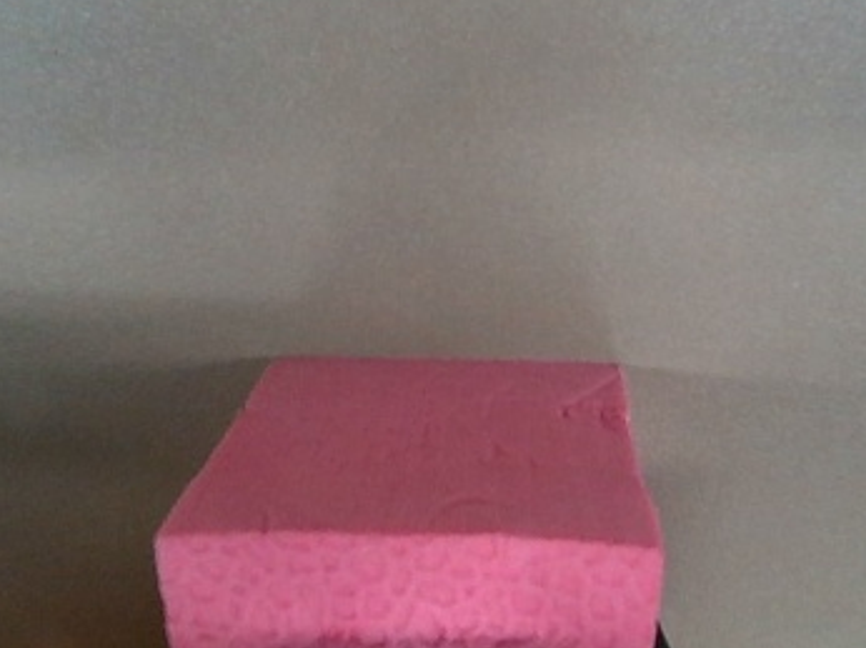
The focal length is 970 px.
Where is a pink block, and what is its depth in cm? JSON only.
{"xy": [409, 561], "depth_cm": 10.8}
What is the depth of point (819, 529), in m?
0.171
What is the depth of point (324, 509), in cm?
11.3
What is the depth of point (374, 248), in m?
0.157
